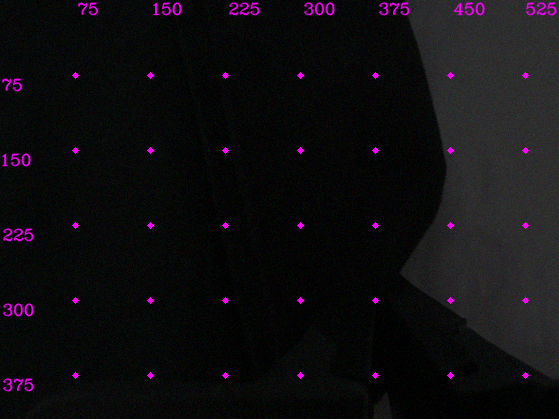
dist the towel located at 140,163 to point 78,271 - 38mm
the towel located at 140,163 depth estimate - 141mm
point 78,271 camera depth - 140mm
